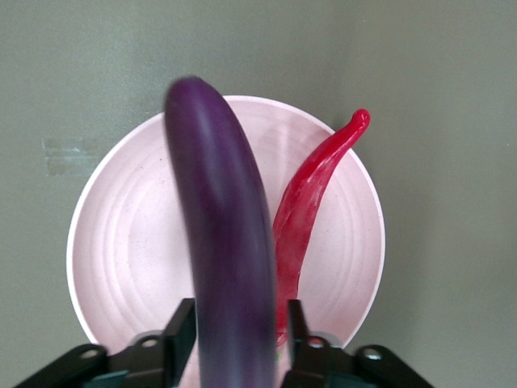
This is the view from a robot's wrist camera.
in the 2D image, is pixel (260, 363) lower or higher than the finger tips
lower
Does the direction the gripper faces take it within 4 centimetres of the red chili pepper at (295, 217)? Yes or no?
no
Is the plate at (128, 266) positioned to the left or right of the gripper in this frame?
left
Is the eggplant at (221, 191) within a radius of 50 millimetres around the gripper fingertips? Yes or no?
no
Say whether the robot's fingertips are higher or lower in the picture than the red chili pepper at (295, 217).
lower
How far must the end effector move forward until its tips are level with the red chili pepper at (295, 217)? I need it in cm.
4.3 centimetres
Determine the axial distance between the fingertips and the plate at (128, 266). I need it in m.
0.037 metres
